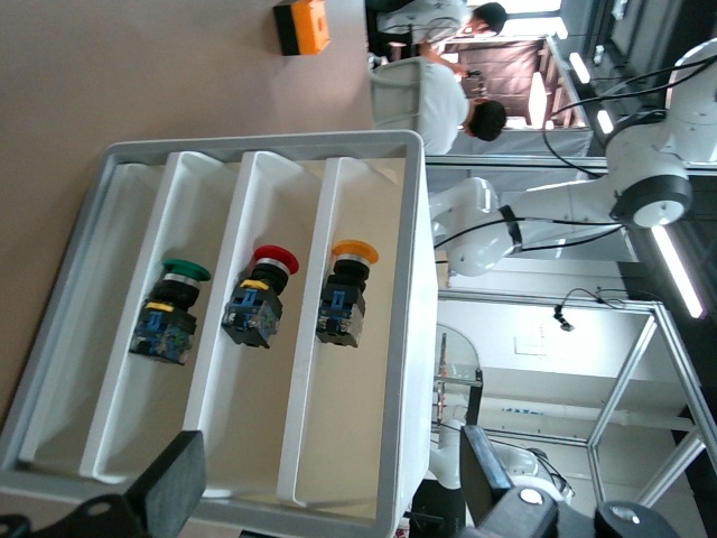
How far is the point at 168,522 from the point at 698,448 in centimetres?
181.1

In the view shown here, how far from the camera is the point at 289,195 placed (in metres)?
0.387

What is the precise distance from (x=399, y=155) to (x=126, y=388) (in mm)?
269

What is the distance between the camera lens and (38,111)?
1.081 ft

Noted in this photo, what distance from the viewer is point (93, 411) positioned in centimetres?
33.5

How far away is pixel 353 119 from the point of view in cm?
126.1

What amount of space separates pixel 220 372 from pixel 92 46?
0.303 metres

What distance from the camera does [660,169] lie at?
0.706 meters

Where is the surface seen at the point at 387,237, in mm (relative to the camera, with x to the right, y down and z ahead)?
(21, -31, 367)

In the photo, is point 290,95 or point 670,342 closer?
point 290,95

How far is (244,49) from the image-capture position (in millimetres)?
626

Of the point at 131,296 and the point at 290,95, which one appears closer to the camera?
the point at 131,296

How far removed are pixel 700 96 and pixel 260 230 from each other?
0.692m

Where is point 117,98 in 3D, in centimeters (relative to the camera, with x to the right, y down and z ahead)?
(-22.9, -16.5, 40.3)

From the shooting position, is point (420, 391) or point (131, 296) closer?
point (131, 296)

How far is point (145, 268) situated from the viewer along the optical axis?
329mm

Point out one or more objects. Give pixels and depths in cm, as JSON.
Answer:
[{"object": "button", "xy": [345, 294], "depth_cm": 32.6}]

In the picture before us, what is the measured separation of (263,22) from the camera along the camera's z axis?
0.674m
